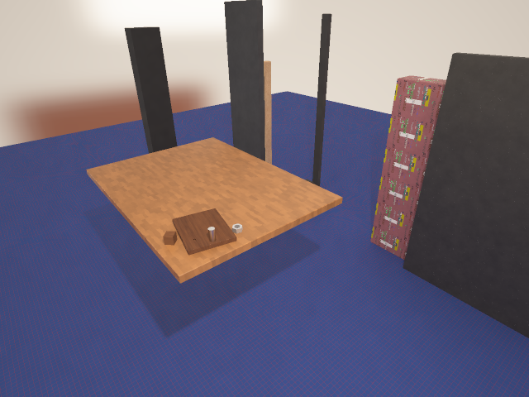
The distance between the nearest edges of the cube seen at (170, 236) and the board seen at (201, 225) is 0.010 m.
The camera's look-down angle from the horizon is 29 deg.
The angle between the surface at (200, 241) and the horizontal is 0 deg.
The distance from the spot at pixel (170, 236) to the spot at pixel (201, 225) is 0.121 m.
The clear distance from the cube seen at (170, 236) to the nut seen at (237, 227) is 0.183 m.
